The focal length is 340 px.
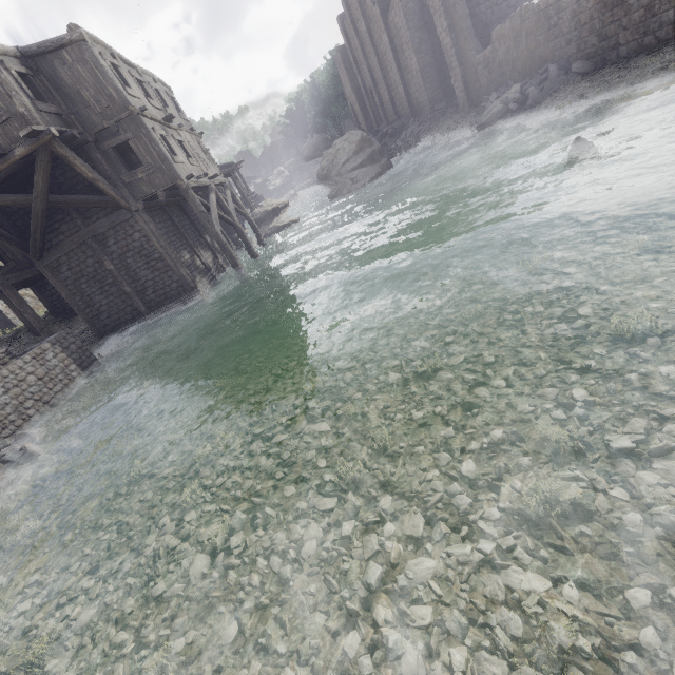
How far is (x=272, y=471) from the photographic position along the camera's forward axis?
178 inches

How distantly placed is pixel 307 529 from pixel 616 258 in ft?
19.1

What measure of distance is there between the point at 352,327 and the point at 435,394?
9.73ft

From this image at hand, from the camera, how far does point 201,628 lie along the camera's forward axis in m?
3.17

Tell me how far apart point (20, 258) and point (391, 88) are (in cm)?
3440

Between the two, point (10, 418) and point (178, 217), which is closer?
point (10, 418)

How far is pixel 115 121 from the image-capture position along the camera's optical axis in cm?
1294

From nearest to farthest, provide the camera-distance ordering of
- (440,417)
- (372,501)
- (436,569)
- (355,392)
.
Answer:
(436,569)
(372,501)
(440,417)
(355,392)

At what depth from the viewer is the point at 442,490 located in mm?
3326

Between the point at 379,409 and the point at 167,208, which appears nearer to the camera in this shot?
the point at 379,409

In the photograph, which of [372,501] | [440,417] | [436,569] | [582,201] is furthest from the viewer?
[582,201]

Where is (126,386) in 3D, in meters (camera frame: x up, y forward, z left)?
(-1.41, 9.67, 6.06)

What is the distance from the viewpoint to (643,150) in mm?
7734

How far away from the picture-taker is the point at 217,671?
2.82 meters

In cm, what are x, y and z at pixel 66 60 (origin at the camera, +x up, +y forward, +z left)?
(1001, 1220, 978)

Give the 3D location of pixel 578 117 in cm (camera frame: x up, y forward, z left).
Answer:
(746, 1145, -817)

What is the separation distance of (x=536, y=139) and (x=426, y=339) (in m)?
11.4

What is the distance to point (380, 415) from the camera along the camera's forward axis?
459 cm

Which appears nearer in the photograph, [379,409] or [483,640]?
[483,640]

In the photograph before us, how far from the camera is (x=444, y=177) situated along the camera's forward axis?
49.6 feet

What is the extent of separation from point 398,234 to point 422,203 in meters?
2.79

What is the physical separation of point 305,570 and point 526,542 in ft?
6.45

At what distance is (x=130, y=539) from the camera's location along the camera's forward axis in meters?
4.53
